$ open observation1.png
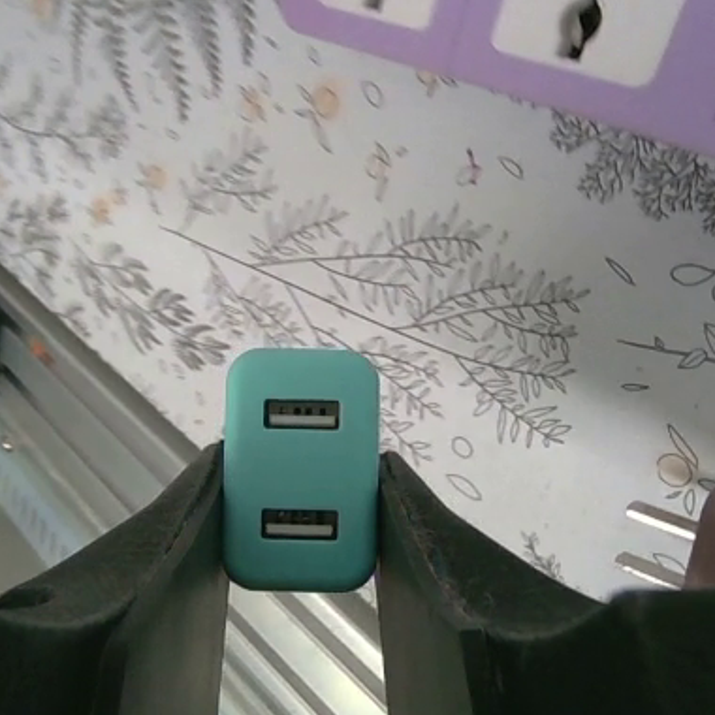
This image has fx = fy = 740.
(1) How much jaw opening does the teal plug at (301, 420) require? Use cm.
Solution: 2.4
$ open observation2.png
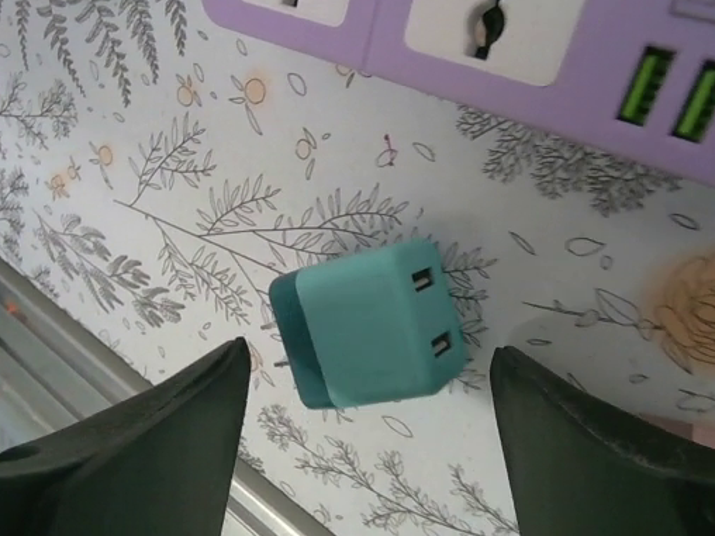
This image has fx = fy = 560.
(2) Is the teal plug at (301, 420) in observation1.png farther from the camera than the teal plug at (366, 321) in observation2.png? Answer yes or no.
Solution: No.
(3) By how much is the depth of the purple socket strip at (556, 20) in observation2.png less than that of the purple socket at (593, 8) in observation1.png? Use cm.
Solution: 3.3
